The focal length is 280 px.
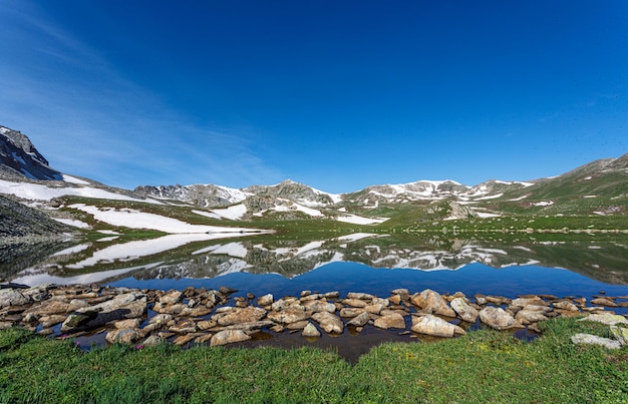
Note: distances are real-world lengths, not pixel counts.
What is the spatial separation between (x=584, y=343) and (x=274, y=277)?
96.6ft

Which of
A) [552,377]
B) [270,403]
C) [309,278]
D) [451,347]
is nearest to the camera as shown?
[270,403]

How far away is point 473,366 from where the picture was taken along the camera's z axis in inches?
495

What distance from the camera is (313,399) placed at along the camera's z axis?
9.84 metres

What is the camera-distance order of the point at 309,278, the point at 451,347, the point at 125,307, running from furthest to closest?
1. the point at 309,278
2. the point at 125,307
3. the point at 451,347

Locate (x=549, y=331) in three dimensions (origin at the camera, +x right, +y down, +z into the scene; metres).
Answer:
(14.30, 7.87, 17.16)

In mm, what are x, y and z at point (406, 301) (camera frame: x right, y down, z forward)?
(8313, 8897, 25281)

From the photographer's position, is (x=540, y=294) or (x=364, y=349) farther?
(x=540, y=294)

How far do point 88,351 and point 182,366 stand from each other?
644cm

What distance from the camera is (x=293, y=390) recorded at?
10.6m

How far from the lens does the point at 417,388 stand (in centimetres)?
1103

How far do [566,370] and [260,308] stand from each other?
18865 millimetres

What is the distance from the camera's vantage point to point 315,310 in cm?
2248

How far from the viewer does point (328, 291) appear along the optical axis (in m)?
30.5

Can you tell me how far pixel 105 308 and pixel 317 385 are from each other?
792 inches

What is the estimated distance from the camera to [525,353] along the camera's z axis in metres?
13.6

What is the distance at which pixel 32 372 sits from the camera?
11.3 metres

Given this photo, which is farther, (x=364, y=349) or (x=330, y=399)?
(x=364, y=349)

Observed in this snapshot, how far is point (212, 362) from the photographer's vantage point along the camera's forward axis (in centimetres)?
1323

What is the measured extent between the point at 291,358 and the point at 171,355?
6049 mm

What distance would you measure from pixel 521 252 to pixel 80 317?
65.1m

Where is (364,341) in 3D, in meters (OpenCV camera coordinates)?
(3.09, 8.50, 17.20)

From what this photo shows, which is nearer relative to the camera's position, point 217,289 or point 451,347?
point 451,347
